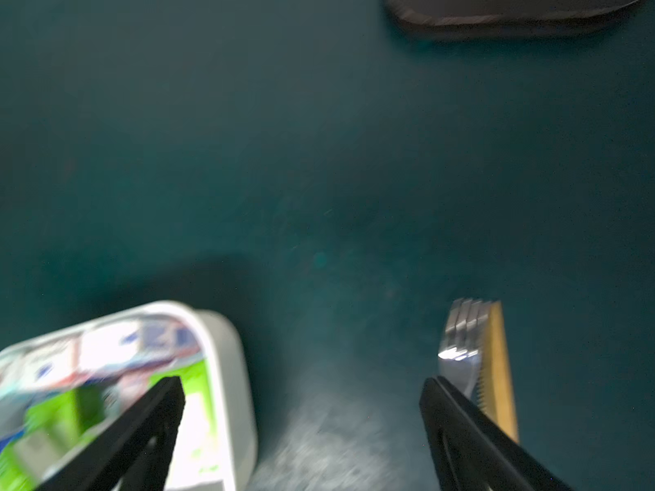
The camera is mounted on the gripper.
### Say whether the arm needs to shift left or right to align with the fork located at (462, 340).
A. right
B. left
A. right

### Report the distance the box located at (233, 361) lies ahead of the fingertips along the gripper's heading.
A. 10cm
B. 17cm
A. 10cm

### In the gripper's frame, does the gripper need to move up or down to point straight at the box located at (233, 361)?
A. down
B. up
A. down

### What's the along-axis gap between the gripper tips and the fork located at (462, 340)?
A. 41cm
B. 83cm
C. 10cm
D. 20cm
C. 10cm

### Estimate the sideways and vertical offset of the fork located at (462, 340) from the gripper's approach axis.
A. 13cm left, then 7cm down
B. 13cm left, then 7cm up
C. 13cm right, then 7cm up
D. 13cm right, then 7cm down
D. 13cm right, then 7cm down

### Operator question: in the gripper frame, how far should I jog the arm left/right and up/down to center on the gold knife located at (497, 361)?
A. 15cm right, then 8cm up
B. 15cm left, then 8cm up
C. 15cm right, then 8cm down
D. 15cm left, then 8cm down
C. 15cm right, then 8cm down

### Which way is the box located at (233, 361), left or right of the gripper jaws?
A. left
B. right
A. left

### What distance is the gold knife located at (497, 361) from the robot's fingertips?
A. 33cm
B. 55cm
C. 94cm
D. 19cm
D. 19cm

